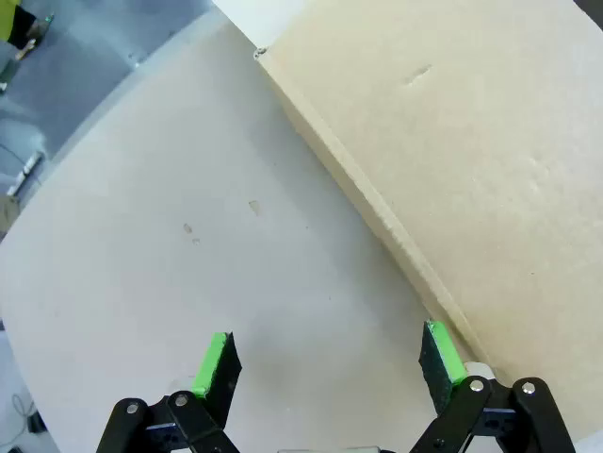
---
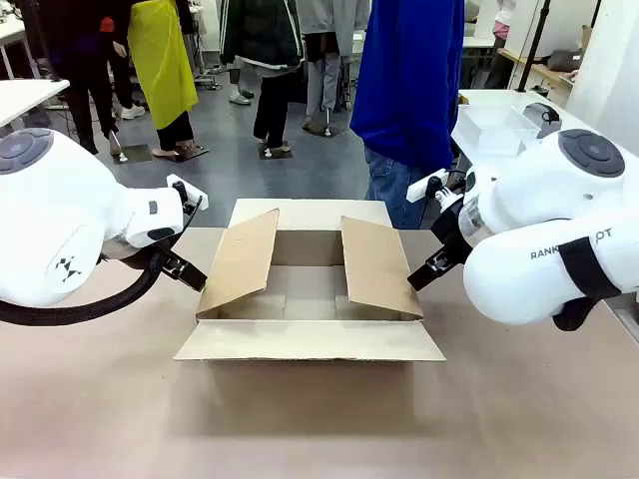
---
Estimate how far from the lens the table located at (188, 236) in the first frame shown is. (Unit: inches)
10.0
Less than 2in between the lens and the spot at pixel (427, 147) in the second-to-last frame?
No.
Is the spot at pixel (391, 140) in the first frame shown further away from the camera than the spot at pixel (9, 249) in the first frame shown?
No.
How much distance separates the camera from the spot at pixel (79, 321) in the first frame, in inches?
9.8
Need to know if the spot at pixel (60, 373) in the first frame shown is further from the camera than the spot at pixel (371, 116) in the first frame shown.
Yes.
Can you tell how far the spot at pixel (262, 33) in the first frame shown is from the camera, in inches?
7.1
